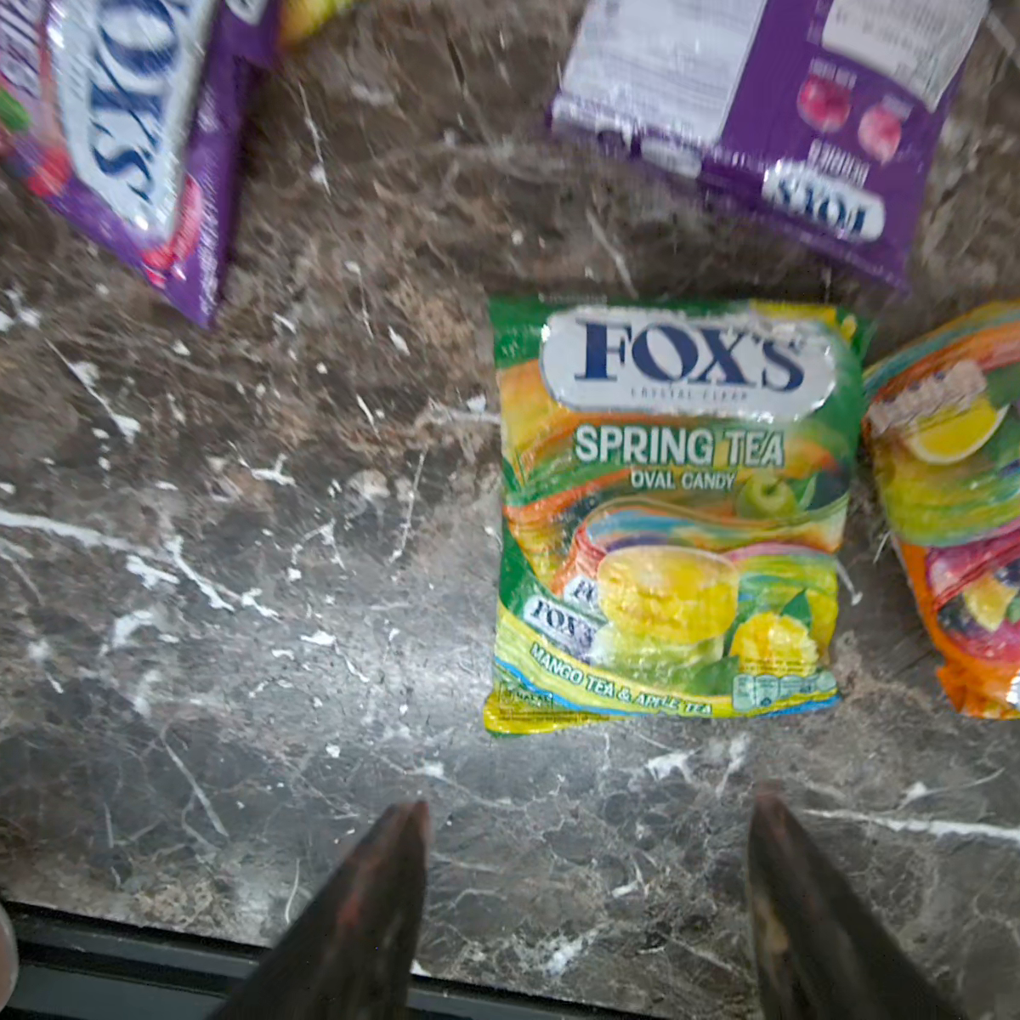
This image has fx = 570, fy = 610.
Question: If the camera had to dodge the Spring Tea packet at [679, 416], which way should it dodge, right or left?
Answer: Left.

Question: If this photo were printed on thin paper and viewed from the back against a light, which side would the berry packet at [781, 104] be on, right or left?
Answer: Left.

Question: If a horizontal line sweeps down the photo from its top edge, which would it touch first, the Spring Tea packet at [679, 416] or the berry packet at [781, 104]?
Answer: The berry packet.

